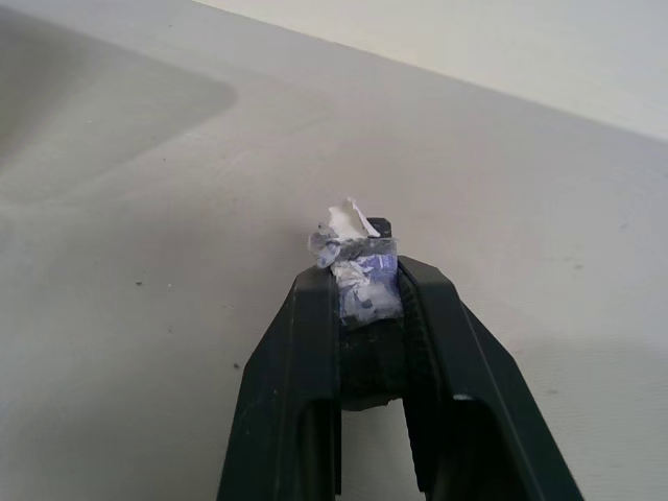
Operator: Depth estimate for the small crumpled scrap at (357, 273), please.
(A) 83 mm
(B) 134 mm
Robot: A
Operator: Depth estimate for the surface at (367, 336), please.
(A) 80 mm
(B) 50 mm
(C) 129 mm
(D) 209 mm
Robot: A
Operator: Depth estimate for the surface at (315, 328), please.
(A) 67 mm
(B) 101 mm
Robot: A
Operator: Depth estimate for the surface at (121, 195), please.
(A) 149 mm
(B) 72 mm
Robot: A
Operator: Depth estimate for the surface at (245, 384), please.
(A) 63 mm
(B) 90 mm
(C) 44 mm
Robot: A
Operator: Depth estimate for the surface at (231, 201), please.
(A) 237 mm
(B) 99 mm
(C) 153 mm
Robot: C
